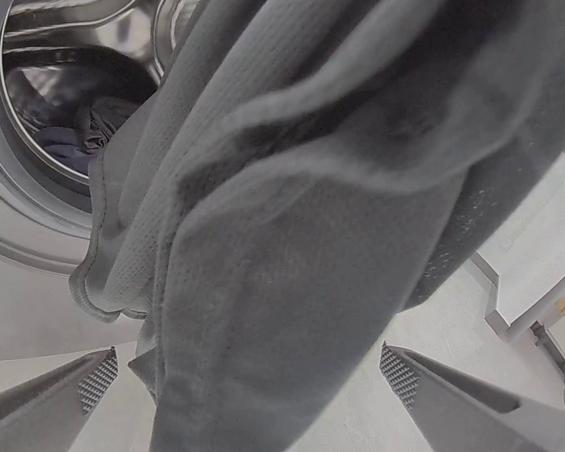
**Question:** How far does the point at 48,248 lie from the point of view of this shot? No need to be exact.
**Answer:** 22 cm

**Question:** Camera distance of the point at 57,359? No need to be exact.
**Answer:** 35 cm

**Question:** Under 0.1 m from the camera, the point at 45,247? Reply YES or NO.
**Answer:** NO

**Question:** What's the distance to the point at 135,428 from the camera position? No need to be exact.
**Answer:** 36 cm

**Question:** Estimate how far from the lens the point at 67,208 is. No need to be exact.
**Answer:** 21 cm

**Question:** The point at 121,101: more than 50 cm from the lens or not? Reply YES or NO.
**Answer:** NO

